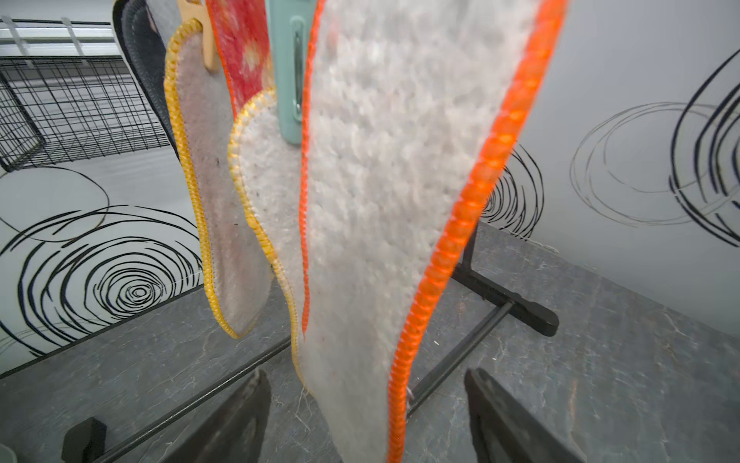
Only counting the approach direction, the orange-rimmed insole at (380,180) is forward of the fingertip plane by 0.6 cm.
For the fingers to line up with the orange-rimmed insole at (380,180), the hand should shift 0.4 cm right.
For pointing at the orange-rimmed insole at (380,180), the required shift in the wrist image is up.
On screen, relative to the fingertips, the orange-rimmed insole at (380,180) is higher.
